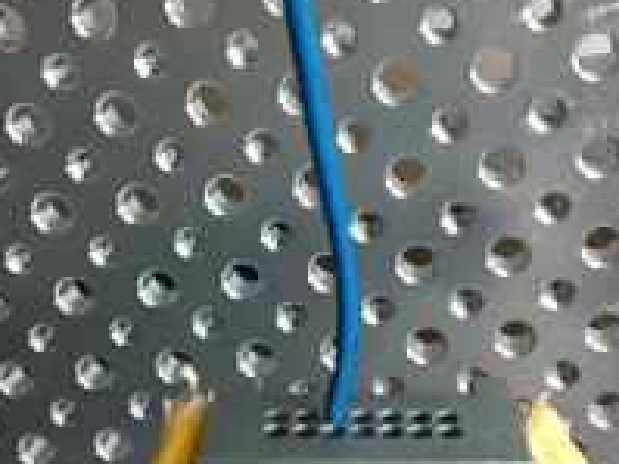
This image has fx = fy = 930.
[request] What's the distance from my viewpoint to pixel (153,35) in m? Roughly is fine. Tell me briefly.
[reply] Approximately 0.20 meters.
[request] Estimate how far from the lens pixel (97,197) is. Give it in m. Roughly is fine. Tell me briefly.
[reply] The depth is 0.21 meters.
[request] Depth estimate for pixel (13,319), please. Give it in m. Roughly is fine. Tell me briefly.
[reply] Close to 0.22 meters.
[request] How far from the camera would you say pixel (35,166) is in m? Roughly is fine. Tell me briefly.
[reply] That's 0.21 meters.
